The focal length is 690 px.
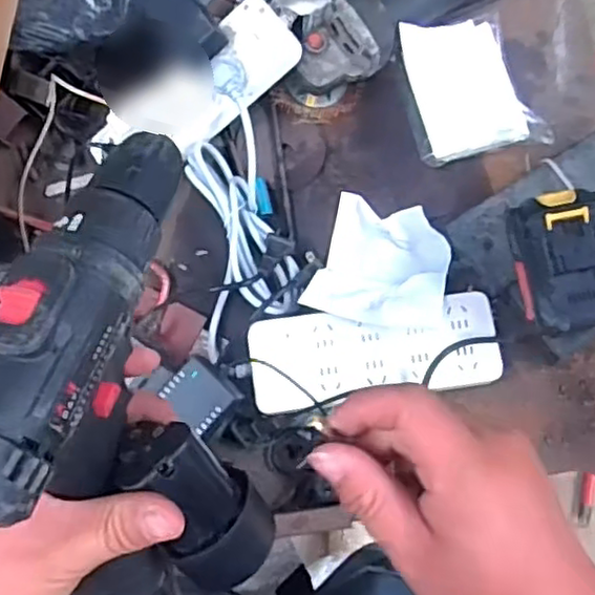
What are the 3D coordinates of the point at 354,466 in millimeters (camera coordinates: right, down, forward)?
(24, 72, 295)

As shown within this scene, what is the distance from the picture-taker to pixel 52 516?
296 millimetres

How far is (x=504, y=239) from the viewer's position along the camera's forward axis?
1.999 feet

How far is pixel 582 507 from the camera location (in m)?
1.278

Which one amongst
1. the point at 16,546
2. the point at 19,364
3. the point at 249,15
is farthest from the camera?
the point at 249,15

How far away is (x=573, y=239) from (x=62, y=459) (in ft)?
1.412

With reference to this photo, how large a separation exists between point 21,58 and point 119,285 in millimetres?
558

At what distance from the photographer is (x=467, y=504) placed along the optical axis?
27.0 cm

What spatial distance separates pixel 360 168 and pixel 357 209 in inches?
1.74

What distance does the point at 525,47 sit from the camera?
2.280ft

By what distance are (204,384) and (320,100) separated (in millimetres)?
318

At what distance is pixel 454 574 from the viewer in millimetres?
279

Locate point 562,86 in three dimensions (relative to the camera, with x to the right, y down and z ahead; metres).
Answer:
(0.269, -0.214, 0.681)

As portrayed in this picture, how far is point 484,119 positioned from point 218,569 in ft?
1.689

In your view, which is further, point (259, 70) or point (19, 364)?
point (259, 70)

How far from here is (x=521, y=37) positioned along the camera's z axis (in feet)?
2.284

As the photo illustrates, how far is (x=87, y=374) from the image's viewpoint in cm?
27.7

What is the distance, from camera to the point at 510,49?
27.42 inches

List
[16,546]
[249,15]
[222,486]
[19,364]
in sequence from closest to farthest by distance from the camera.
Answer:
1. [19,364]
2. [16,546]
3. [222,486]
4. [249,15]

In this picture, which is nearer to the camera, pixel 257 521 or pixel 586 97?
pixel 257 521

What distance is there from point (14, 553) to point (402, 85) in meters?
0.557

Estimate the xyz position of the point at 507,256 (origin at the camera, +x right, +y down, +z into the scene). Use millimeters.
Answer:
(188, -37, 608)
